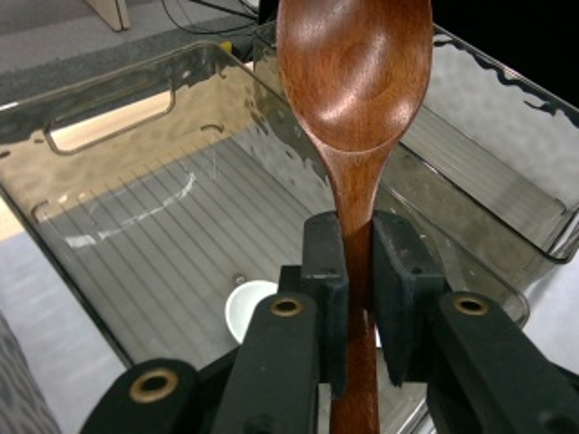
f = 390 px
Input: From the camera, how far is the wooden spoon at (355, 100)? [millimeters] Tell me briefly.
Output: Approximately 92mm.
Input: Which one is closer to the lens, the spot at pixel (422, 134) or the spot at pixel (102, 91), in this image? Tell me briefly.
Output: The spot at pixel (102, 91) is nearer the lens.
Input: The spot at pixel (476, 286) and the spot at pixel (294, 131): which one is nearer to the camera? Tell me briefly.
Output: The spot at pixel (476, 286) is closer.
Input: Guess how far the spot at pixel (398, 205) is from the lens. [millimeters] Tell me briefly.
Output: Its depth is about 214mm.
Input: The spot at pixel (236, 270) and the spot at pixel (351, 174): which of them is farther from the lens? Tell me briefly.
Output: The spot at pixel (236, 270) is deeper.
